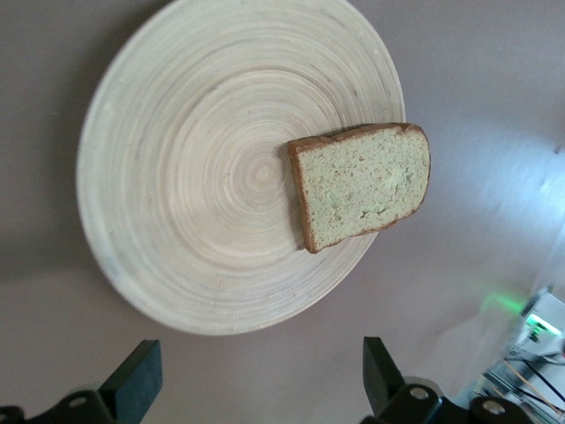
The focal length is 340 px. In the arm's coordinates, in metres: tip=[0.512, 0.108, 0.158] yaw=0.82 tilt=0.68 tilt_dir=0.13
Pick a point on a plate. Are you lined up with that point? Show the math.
Plate: pixel (189, 200)
Going straight down, the gripper lands at: (174, 221)
Offset right in the picture ≈ 0.015 m
Offset up in the picture ≈ 0.011 m
Picture right, in the arm's axes = (cos(yaw), sin(yaw)) = (cos(0.82), sin(0.82)) = (0.682, 0.731)
Picture up, in the arm's axes = (-sin(yaw), cos(yaw)) = (-0.731, 0.682)
Move = offset right * picture right + offset up * picture up = 0.015 * (0.682, 0.731) + 0.011 * (-0.731, 0.682) = (0.002, 0.018) m
New position = tip + move = (0.512, 0.108) + (0.002, 0.018) = (0.514, 0.126) m
Distance to move = sqrt(0.002^2 + 0.018^2) = 0.018 m
Lined up (within 0.02 m)? 0.018 < 0.02, so yes
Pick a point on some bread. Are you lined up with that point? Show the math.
Bread: pixel (362, 178)
Going straight down, the gripper lands at: (174, 221)
Offset right in the picture ≈ 0.177 m
Offset up in the picture ≈ 0.004 m
Picture right, in the arm's axes = (cos(yaw), sin(yaw)) = (cos(0.82), sin(0.82)) = (0.682, 0.731)
Picture up, in the arm's axes = (-sin(yaw), cos(yaw)) = (-0.731, 0.682)
Move = offset right * picture right + offset up * picture up = 0.177 * (0.682, 0.731) + 0.004 * (-0.731, 0.682) = (0.118, 0.132) m
New position = tip + move = (0.512, 0.108) + (0.118, 0.132) = (0.630, 0.240) m
Distance to move = sqrt(0.118^2 + 0.132^2) = 0.177 m
Lined up (within 0.02 m)? 0.177 >= 0.02, so no
